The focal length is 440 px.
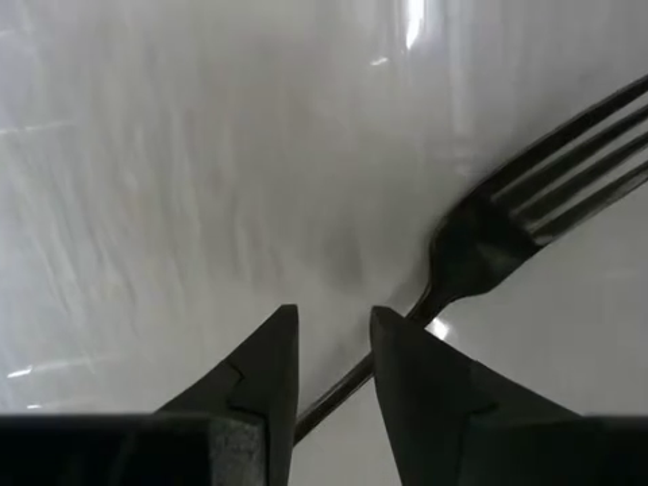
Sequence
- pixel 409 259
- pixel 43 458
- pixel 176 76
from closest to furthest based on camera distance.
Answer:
pixel 43 458 < pixel 176 76 < pixel 409 259

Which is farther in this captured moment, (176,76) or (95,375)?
(95,375)

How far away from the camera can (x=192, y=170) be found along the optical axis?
10.2cm

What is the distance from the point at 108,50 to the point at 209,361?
8.2 cm

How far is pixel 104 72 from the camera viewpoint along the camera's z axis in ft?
0.30

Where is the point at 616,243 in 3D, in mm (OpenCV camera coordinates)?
(75, 0, 117)

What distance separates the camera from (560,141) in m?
0.11

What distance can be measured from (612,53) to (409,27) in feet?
0.15

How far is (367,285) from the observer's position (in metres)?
0.12

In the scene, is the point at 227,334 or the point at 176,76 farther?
the point at 227,334

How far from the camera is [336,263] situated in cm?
11.4

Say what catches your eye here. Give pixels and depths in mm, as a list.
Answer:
- dark fork [536, 189]: 109 mm

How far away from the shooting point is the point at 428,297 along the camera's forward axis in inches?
4.68

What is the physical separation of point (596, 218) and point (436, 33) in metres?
0.06

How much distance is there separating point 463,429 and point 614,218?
0.08 metres

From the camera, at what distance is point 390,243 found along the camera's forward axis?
11.3cm

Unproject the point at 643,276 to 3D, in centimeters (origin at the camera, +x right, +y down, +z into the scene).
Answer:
(8.5, 0.9, 12.1)

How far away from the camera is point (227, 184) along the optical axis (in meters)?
0.10
